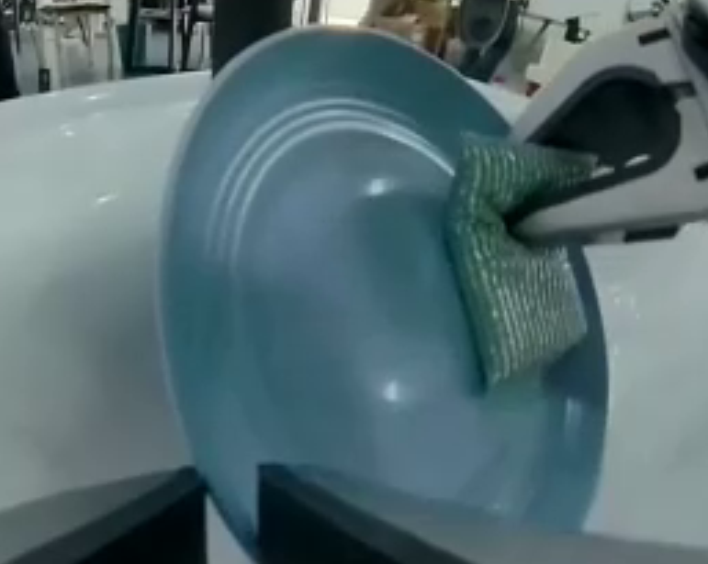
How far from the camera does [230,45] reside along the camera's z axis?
0.555 feet

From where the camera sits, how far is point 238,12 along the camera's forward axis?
0.159 metres

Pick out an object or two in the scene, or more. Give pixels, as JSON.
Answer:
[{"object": "tilted plate", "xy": [326, 306]}]

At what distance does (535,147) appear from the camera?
0.201 m

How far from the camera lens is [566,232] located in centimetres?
18.7

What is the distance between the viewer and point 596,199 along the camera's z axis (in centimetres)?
17.8
